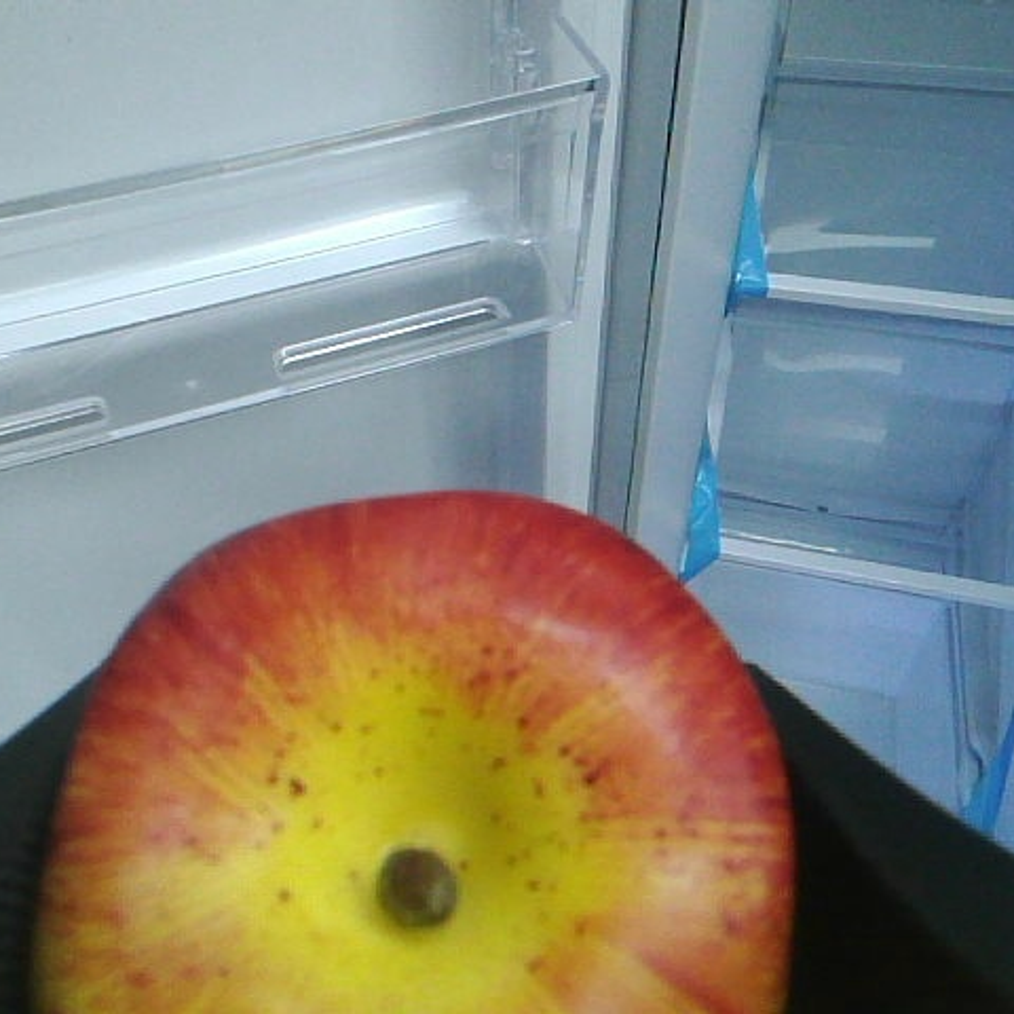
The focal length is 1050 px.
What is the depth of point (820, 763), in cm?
9.4
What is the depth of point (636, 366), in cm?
51.5
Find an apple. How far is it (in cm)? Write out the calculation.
Pixel: (421, 717)
Opposite edges: (72, 753), (780, 753)
Span in the image = 780 - 72 = 708 px
Real span ≈ 6.1 cm
Distance from the camera = focal length · real span / span in the image = 1050 · 6.1 / 708 = 9.0 cm
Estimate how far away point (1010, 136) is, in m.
0.84
